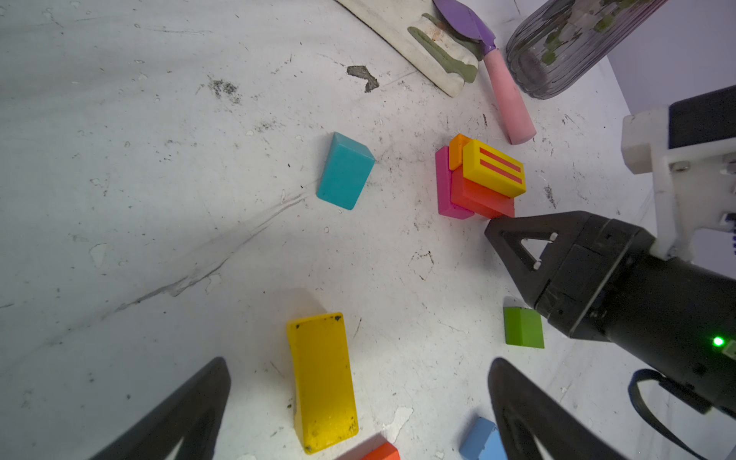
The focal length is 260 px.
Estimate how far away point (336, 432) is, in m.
0.131
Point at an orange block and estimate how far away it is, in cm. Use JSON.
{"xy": [471, 195], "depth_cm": 21.5}
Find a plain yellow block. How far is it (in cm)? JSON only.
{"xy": [326, 420], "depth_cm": 13.0}
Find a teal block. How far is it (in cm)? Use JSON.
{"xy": [351, 161], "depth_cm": 18.3}
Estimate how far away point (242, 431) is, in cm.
13.9
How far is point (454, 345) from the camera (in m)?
0.205
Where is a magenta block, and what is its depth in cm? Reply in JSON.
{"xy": [448, 209], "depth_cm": 22.5}
